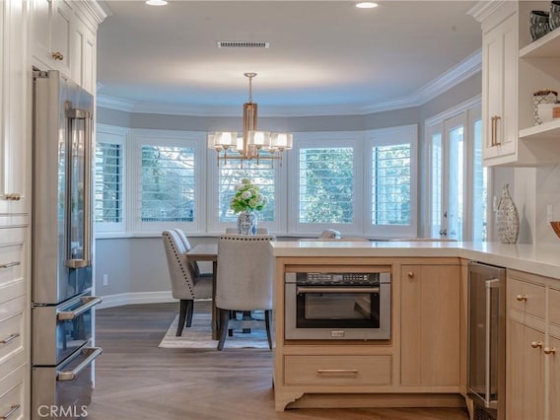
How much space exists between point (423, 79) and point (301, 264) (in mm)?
3465

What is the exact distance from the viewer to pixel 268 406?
3.67m

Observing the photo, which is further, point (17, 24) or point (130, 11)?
point (130, 11)

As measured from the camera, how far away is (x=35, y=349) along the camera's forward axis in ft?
9.38

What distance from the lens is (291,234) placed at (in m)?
8.17

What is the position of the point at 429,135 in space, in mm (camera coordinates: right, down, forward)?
(1649, -822, 6909)

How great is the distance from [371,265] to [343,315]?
32cm

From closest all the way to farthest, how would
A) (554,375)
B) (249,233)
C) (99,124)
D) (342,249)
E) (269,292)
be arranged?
(554,375), (342,249), (269,292), (249,233), (99,124)

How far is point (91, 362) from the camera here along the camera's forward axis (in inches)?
132

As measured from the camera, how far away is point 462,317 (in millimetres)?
3540

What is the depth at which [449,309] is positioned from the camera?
3576 mm

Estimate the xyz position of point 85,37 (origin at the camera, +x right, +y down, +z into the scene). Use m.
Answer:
(-1.18, -1.04, 3.77)

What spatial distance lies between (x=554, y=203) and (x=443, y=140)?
2.69 metres

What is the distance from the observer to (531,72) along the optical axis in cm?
357

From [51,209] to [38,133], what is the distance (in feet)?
1.14

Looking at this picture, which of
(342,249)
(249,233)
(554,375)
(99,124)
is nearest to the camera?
(554,375)

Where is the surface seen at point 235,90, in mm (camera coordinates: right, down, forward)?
(-495, -1322, 6892)

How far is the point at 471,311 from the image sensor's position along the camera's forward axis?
3350mm

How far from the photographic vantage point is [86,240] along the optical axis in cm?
319

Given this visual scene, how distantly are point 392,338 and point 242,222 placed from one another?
2.84 m

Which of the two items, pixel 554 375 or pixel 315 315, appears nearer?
pixel 554 375

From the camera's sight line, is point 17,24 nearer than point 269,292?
Yes

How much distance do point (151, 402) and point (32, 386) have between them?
1.00 m
